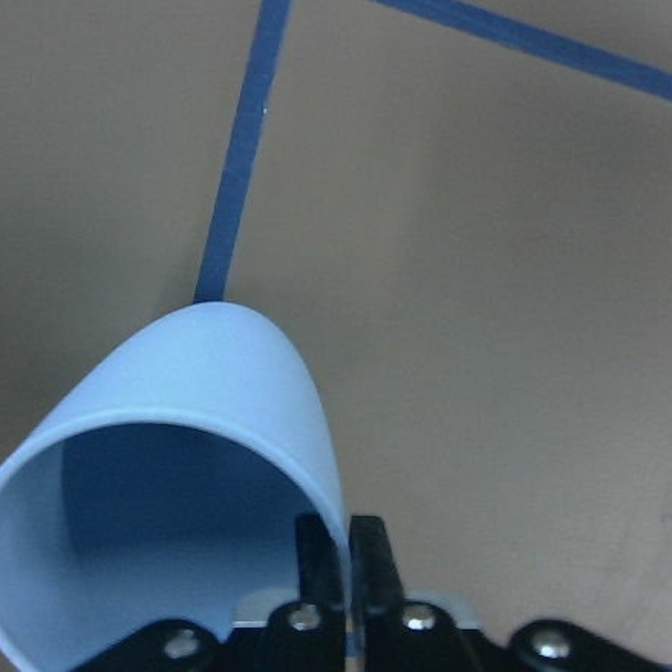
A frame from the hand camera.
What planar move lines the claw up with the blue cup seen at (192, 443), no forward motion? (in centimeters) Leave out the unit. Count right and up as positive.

(-4.4, 0.2)

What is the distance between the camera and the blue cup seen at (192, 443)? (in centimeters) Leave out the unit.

24.0

